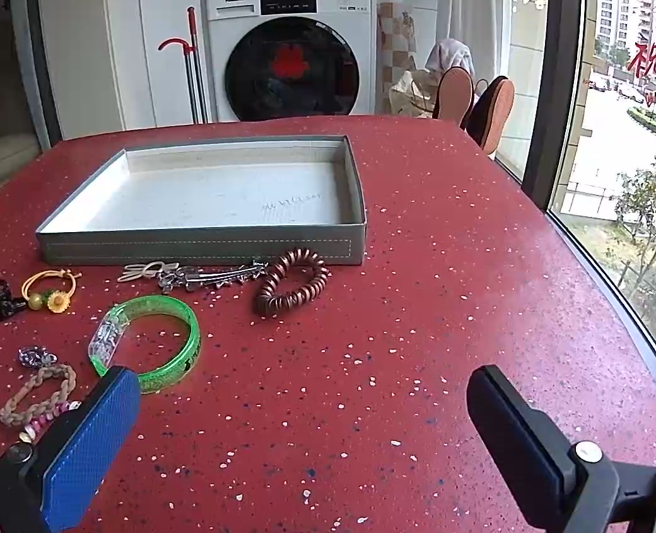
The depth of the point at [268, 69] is 50.1 inches.
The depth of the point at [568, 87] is 35.3 inches.
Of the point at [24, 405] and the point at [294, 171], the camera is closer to the point at [24, 405].
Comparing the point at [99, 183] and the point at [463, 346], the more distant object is the point at [99, 183].
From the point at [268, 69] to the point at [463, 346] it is 52.2 inches.
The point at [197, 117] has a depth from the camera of 46.7 inches.
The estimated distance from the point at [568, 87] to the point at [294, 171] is 38.2 inches.
